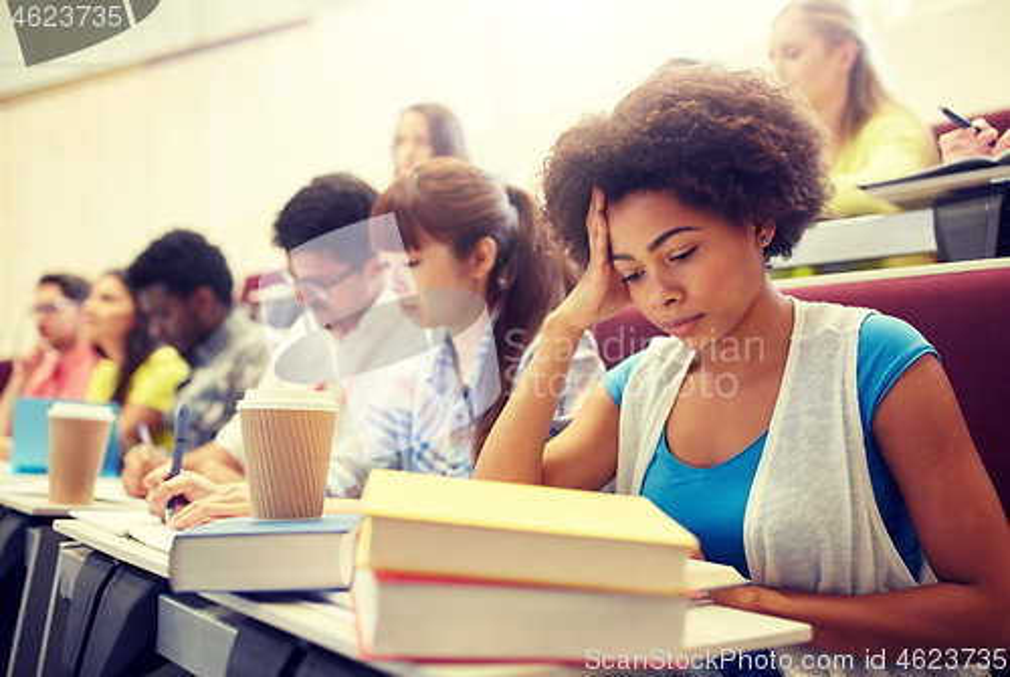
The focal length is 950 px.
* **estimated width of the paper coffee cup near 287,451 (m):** 0.078
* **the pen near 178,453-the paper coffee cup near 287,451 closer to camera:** paper coffee cup
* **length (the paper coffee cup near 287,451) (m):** 0.117
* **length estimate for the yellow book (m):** 0.223
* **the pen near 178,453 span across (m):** 0.010
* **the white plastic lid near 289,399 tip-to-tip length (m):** 0.086
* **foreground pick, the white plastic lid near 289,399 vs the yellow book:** yellow book
